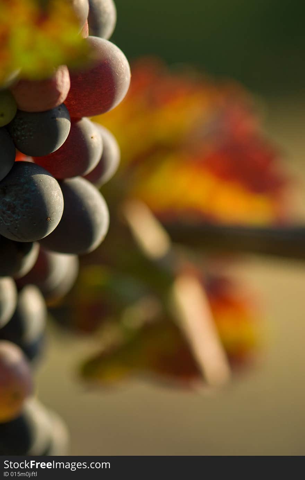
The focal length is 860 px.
the dark purple grape at x=79, y=219 depth value: 170 mm.
depth order the blurred branch at x=200, y=330 vs the red grape at x=99, y=80 - farther: The blurred branch.
the spot at pixel x=104, y=350 camera range: 251 mm.
the spot at pixel x=194, y=365 depth (from camera): 250 mm.
the spot at pixel x=146, y=254 depth (from camera): 246 mm.
the spot at pixel x=110, y=350 range from camera: 249 mm.
